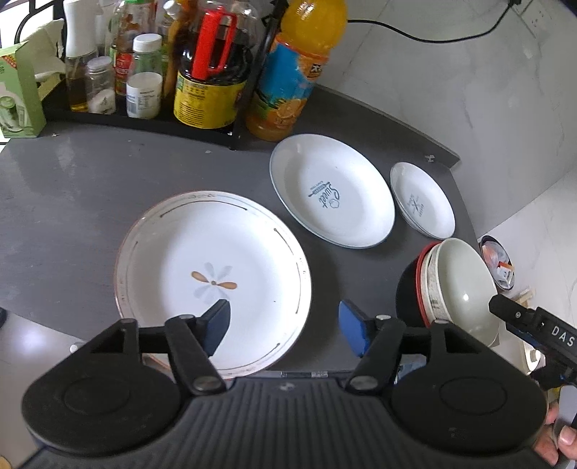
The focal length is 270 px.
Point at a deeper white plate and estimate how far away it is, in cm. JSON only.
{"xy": [221, 236], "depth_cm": 29.7}
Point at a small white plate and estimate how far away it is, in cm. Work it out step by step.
Position in the image: (323, 181)
Edges: (279, 143), (385, 237)
Apparent size = sqrt((385 - 279)**2 + (237 - 143)**2) = 142 px
Physical size ~ 20.3 cm
Depth = focal length * physical size / apparent size = 270 * 20.3 / 142 = 38.6 cm
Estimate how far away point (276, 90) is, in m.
0.332
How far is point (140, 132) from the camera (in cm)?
33.7
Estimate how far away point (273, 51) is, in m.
0.293
